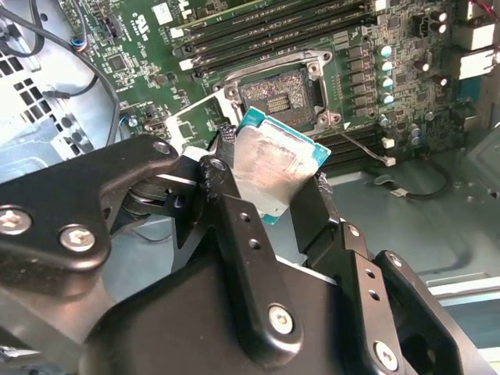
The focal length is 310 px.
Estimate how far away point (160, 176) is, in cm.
9.9
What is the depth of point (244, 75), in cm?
25.8
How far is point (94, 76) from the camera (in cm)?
26.7
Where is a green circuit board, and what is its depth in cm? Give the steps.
Location: (143, 42)
Edge pixels: (108, 77), (434, 77)
Size in pixels = 434 - 108 = 326 px
Real size ≈ 27.7 cm
Depth = focal length · real size / size in pixels = 310 · 27.7 / 326 = 26.3 cm
